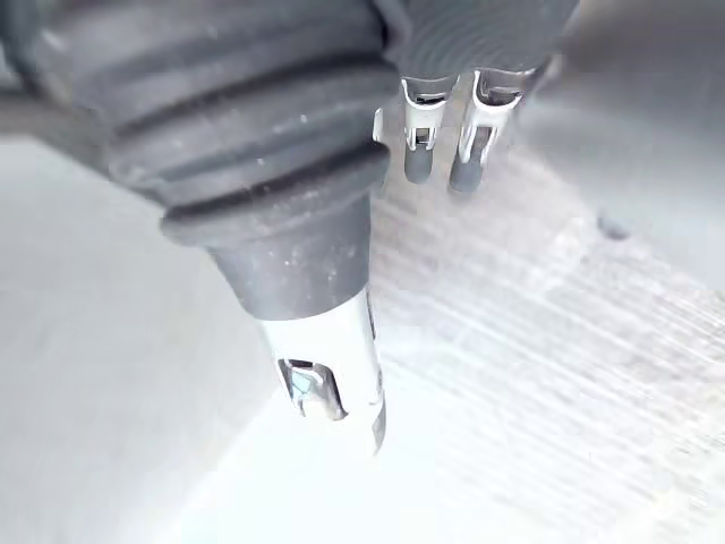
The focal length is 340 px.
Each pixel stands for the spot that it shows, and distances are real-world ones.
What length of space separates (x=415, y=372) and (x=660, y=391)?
457 mm

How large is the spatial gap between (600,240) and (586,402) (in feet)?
1.086

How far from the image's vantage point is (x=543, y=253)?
0.611 m

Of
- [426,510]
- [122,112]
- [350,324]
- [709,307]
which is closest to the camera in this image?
[122,112]

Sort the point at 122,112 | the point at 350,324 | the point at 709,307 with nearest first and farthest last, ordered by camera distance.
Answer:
the point at 122,112 → the point at 350,324 → the point at 709,307

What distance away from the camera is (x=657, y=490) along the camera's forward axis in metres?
0.717

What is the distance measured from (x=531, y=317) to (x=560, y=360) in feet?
0.352

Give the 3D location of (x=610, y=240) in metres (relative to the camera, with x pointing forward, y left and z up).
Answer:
(0.580, -0.428, 0.073)

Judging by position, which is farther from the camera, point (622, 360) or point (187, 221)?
point (622, 360)

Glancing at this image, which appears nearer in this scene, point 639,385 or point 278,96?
point 278,96

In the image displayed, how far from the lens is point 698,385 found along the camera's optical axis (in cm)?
62.2

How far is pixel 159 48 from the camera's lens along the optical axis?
41mm

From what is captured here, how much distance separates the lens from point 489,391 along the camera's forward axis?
727 millimetres

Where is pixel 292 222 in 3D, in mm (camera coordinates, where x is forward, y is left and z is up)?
(55, 10, 10)

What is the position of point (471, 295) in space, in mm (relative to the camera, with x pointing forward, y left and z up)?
(665, -225, -21)

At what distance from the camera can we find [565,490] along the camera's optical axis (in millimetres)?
766

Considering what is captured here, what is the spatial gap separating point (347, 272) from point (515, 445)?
85.7 cm

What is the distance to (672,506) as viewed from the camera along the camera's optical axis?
722 mm

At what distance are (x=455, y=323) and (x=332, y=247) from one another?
2.198 feet

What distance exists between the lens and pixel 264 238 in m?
0.056

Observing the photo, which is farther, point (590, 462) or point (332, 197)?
point (590, 462)

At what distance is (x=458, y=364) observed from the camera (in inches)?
28.43

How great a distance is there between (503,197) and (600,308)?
0.269 m
